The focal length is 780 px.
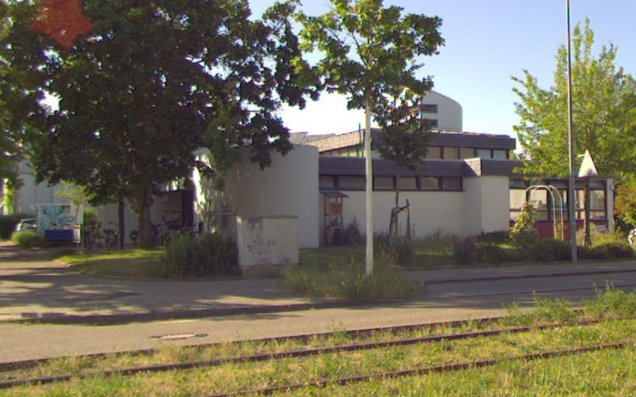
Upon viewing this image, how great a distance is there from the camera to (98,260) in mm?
20842

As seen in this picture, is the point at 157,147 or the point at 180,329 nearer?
the point at 180,329

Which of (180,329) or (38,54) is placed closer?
(180,329)

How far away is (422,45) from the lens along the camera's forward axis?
15.5m

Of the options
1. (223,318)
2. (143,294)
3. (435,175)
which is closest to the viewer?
(223,318)

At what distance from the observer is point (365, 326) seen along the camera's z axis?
947cm

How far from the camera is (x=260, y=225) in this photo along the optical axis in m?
18.3

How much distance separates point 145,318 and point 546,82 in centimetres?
1757

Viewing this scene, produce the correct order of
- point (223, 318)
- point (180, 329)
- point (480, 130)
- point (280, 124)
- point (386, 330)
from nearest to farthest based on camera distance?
point (386, 330), point (180, 329), point (223, 318), point (280, 124), point (480, 130)

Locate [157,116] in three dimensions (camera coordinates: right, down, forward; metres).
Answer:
(-4.48, -2.24, 22.38)

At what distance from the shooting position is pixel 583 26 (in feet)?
82.5

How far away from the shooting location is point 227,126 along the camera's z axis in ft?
68.1

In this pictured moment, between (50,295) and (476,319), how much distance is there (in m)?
8.57

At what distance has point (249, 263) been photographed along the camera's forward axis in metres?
18.2

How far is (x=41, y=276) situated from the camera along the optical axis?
60.5ft

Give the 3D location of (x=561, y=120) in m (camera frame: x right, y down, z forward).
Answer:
(7.83, -2.41, 24.59)

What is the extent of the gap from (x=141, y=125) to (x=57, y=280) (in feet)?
21.0

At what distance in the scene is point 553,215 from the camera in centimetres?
3591

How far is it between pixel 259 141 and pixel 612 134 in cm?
1168

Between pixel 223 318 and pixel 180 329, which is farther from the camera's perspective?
pixel 223 318

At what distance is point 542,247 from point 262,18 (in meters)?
11.3

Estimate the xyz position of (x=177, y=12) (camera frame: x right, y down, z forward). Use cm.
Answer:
(-477, -611, 2706)

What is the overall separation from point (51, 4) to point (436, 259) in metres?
13.3
